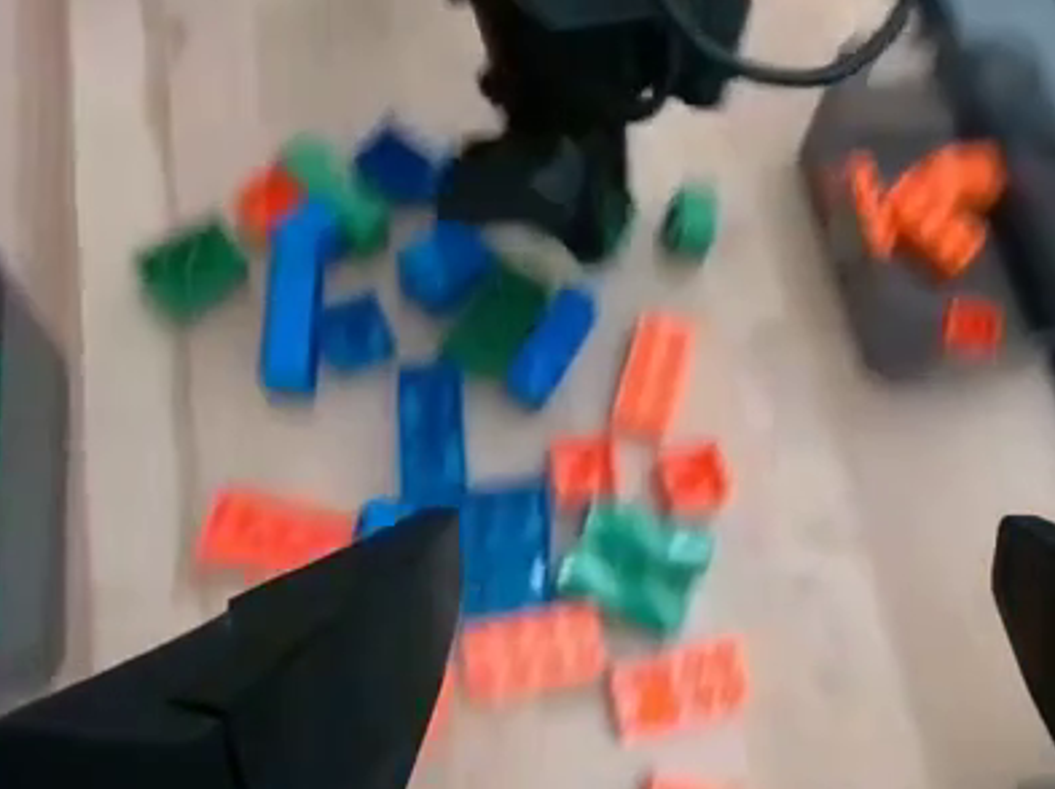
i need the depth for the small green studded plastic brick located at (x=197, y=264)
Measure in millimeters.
431
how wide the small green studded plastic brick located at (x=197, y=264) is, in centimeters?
4.8
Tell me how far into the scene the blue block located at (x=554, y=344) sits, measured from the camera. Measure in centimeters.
44.6
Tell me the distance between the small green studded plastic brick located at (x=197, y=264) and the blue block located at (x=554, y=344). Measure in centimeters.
18.2
